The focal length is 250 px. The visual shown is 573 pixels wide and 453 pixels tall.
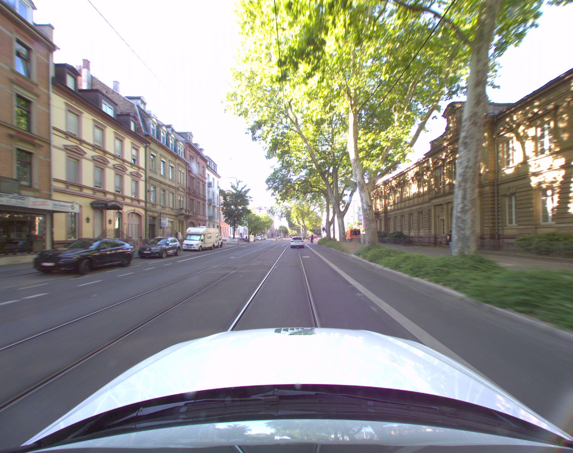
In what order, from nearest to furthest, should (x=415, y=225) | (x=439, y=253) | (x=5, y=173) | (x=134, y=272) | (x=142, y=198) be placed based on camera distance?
1. (x=439, y=253)
2. (x=134, y=272)
3. (x=5, y=173)
4. (x=142, y=198)
5. (x=415, y=225)

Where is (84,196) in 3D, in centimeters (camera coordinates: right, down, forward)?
(-1597, -231, 1999)

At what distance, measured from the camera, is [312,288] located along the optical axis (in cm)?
702

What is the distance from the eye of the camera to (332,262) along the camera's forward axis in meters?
13.5

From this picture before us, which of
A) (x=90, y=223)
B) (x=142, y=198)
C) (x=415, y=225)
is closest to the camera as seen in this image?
(x=90, y=223)

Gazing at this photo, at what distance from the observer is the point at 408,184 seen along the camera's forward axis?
3388cm

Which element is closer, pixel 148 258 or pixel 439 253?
pixel 439 253

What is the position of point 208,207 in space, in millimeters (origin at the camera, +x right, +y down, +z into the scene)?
(-15896, -3755, 51065)

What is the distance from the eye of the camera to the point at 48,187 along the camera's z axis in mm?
17185

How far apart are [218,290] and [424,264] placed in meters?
6.99

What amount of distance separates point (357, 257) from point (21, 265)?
19598 mm

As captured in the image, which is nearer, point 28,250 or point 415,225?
point 28,250

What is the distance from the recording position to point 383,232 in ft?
121

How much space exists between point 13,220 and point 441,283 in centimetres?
2475

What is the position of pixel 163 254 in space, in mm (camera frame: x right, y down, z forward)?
(-9892, 2207, 20001)

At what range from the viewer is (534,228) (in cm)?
1603

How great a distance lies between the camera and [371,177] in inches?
710

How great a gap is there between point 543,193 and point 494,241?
4358mm

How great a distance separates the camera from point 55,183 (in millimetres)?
17771

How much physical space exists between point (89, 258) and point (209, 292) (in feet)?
31.5

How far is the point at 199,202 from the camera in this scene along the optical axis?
4564cm

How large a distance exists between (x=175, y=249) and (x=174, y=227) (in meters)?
14.3

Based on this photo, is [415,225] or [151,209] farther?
[415,225]
